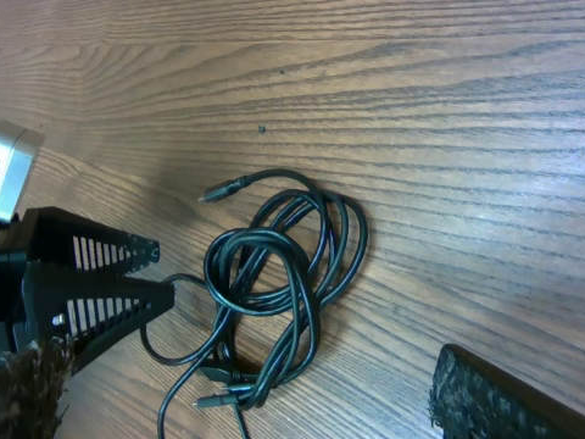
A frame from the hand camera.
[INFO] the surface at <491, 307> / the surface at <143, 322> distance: 0.183 meters.
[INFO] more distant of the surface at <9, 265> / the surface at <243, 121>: The surface at <243, 121>.
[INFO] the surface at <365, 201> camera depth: 0.231 meters.
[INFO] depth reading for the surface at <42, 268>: 0.181 meters.
